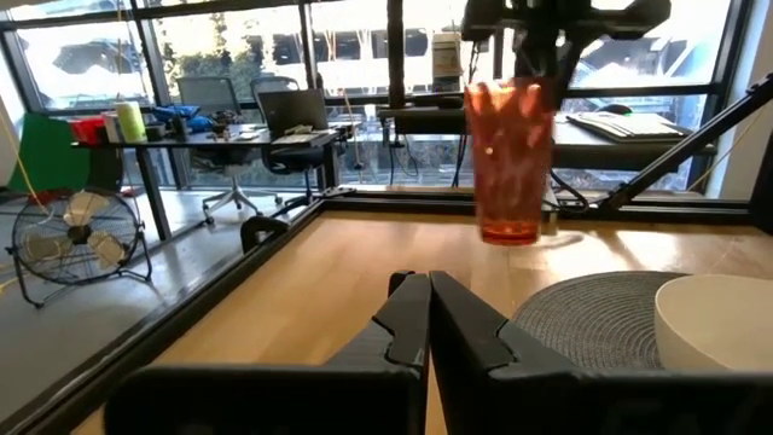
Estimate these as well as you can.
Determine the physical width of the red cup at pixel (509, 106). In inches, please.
About 2.9 in.
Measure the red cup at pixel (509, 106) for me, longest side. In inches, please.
About 6.3 in.
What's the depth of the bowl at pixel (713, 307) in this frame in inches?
About 13.3 in.
